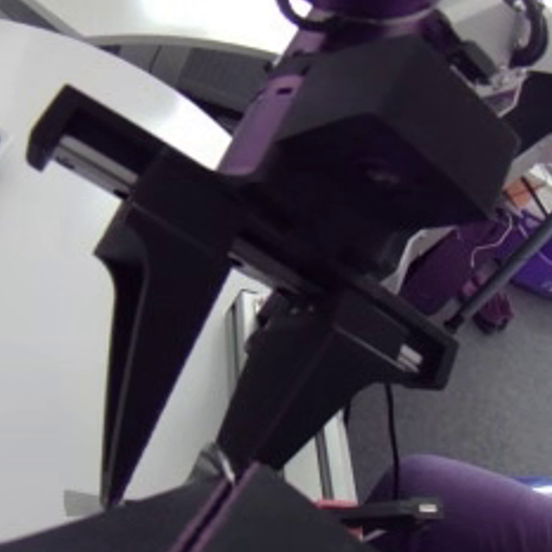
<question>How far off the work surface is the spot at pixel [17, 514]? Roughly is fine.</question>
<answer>0 mm</answer>
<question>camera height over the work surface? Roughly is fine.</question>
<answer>358 mm</answer>
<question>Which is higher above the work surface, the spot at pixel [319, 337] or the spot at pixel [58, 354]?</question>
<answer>the spot at pixel [319, 337]</answer>
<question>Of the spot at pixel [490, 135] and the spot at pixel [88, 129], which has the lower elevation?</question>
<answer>the spot at pixel [88, 129]</answer>
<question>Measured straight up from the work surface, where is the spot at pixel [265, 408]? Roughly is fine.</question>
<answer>240 mm</answer>
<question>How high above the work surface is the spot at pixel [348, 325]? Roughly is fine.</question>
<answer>262 mm</answer>
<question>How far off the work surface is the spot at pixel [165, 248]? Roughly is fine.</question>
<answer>267 mm</answer>
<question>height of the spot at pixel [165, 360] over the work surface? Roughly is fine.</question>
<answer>247 mm</answer>
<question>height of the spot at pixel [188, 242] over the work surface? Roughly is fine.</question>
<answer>269 mm</answer>
